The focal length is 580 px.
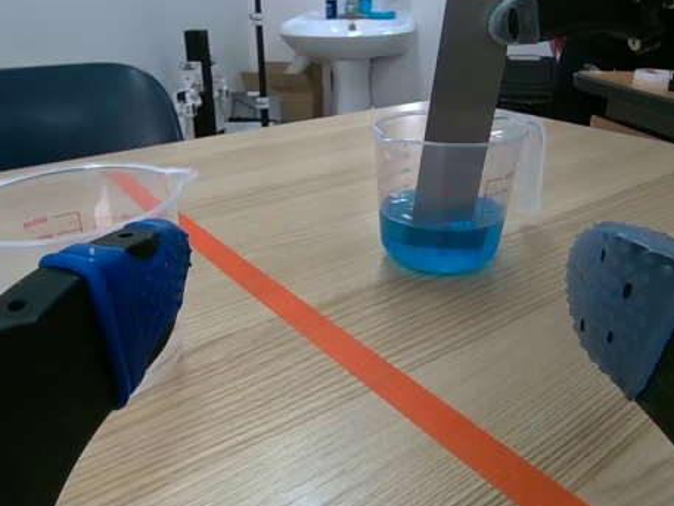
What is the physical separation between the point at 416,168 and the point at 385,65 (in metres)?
2.16

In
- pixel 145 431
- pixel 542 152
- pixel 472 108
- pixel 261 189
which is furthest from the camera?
pixel 261 189

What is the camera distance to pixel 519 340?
29.8 centimetres

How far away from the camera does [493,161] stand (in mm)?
325

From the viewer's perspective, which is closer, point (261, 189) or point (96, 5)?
point (261, 189)

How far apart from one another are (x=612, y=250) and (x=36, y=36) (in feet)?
7.73

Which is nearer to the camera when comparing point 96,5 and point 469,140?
point 469,140

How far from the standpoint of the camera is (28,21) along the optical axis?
1.99 m

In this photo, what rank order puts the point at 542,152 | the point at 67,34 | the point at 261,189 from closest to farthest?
the point at 542,152 → the point at 261,189 → the point at 67,34

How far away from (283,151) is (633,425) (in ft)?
1.54

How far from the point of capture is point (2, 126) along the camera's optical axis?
0.59m

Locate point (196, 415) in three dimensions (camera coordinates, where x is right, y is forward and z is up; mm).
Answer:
(-59, 244, -69)

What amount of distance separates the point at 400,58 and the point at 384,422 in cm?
232.3

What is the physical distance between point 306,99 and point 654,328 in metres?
2.35

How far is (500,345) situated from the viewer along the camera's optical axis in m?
0.29

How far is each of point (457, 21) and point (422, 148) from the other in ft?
0.25

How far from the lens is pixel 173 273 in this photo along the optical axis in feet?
0.38

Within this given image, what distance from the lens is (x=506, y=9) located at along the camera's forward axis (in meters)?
0.32

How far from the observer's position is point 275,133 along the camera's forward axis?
2.321 feet

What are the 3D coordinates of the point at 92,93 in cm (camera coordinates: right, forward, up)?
(-27.8, 65.0, 18.1)

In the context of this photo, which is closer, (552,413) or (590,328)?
(590,328)

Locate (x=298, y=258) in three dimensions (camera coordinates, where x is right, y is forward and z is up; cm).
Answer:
(-2.5, 38.4, -0.4)

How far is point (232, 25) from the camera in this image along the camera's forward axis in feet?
7.92
